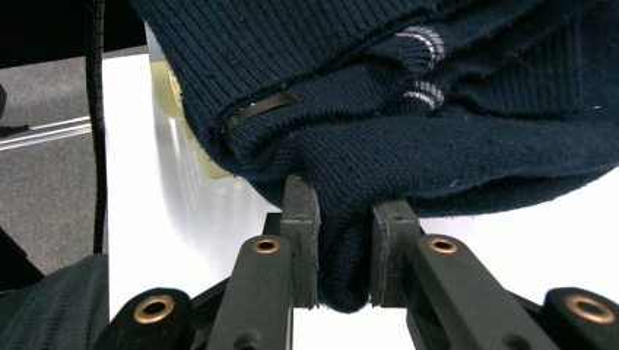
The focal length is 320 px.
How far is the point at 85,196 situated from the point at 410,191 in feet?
3.793

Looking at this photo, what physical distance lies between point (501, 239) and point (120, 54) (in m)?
1.490

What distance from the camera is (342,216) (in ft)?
0.276

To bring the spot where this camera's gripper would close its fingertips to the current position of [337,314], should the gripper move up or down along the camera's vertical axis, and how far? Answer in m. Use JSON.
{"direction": "down", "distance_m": 0.087}

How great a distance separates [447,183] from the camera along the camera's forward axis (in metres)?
0.090

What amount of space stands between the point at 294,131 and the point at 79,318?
0.961 ft

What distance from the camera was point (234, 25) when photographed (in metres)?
0.099

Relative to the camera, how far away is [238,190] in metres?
0.268

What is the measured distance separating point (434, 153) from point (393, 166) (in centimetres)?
1.4

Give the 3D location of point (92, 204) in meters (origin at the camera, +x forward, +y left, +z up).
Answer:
(0.968, 0.664, -0.093)

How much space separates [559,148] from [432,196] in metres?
0.046

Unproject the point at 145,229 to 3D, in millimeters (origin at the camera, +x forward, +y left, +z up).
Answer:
(243, 126, -42)

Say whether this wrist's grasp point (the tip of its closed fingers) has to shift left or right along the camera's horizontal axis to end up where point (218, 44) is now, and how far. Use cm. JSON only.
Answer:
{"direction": "left", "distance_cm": 3.7}

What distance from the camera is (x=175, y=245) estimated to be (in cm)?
23.6

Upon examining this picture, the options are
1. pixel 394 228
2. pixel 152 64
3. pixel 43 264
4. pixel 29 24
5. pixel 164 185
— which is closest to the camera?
pixel 394 228

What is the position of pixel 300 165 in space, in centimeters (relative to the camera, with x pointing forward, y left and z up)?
(9.9, 0.3, 0.3)

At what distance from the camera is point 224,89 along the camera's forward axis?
0.096 meters

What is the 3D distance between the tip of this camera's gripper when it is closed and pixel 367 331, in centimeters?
13.8

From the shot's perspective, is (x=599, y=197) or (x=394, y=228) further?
(x=599, y=197)

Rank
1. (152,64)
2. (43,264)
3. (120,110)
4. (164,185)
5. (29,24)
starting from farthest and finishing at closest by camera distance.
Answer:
(29,24) → (43,264) → (120,110) → (164,185) → (152,64)

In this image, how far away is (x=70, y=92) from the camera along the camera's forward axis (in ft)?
4.106

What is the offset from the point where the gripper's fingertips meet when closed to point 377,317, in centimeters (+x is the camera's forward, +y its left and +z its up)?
(10.0, -3.7, -8.9)

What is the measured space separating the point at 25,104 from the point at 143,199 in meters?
1.361

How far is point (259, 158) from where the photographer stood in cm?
10.3

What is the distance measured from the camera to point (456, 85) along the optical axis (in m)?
0.121

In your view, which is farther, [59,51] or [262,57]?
[59,51]
